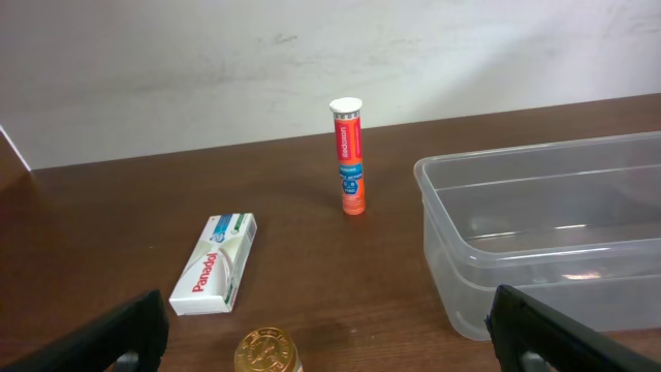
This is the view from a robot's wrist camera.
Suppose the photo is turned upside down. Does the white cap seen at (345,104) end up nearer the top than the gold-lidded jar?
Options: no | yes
no
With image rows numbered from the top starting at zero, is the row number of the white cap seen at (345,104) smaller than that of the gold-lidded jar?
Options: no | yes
yes
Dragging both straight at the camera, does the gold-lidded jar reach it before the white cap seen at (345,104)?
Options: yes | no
yes
